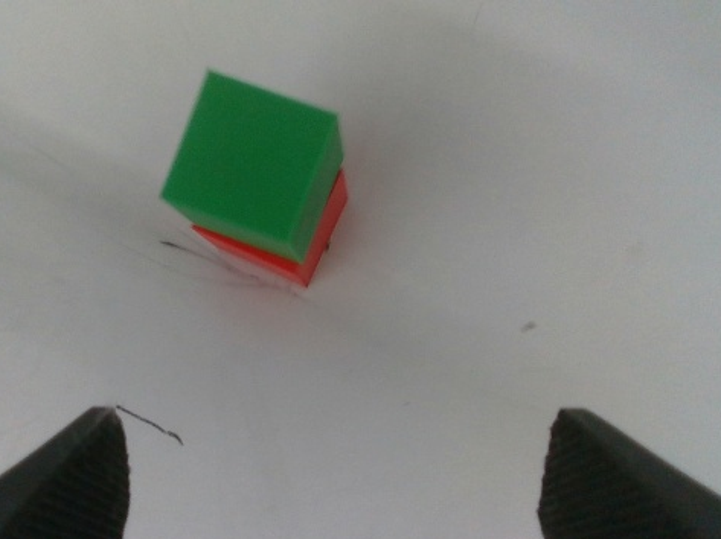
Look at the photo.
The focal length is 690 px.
Is the small dark scratch @ (150, 424) positioned less than 20 inches from the arm's fingertips?
(A) Yes
(B) No
A
